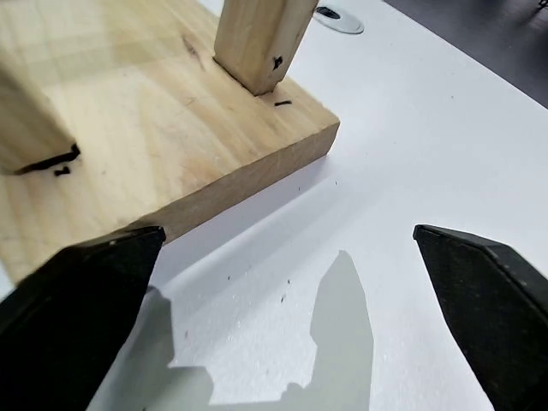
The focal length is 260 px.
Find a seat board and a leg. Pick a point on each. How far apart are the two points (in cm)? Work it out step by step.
Seat board: pixel (129, 104), depth ≈ 11.0 cm
Leg: pixel (256, 33), depth ≈ 11.8 cm
Offset in the image plane ≈ 6.3 cm
Depth offset = 11.8 − 11.0 = 0.8 cm
Distance = √(offset in the image plane² + depth offset²) = √(6.3² + 0.8²) = 6.4 cm
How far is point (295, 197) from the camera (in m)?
0.137
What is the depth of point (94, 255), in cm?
6.2
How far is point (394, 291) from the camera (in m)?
0.120
